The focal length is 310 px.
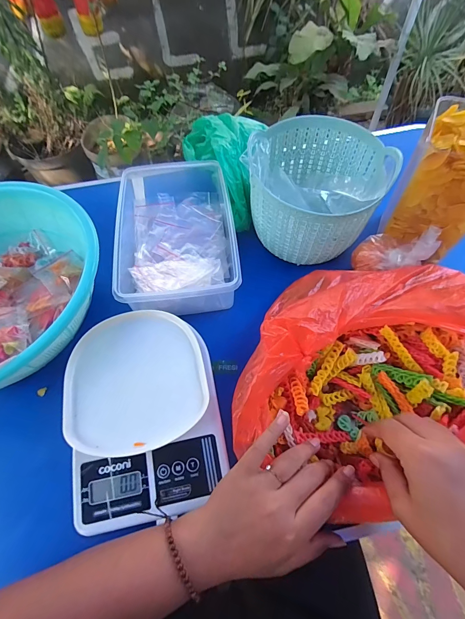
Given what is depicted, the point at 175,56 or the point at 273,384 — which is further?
the point at 175,56

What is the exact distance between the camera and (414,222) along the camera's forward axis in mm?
402

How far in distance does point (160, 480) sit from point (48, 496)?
0.403 ft

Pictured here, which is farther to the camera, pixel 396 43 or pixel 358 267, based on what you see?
pixel 396 43

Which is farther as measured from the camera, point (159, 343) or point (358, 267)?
point (358, 267)

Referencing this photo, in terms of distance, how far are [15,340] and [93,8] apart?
3.969ft

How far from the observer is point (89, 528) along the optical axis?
0.298 metres

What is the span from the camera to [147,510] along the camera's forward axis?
305 millimetres

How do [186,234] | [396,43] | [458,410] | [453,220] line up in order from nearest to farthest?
[458,410] → [453,220] → [186,234] → [396,43]

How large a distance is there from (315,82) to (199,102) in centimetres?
60.5

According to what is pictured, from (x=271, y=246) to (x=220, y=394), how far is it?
0.217 meters

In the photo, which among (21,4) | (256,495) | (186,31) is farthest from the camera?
(186,31)

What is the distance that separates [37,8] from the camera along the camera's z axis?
3.612 ft

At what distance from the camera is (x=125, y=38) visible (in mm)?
1537

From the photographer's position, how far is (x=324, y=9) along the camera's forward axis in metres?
1.281

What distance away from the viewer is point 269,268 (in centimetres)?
46.4

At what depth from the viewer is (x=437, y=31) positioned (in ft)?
3.863

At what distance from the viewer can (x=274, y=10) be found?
1365 mm

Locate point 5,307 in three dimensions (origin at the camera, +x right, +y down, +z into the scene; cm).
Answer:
(-28.6, -0.2, 38.9)

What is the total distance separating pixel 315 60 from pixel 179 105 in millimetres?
692

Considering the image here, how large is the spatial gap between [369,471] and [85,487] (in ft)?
0.938

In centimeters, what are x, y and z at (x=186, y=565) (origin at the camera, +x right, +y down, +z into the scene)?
(-3.7, 20.5, 24.7)

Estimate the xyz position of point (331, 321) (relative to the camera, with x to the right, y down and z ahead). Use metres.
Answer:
(0.103, 0.012, 0.321)
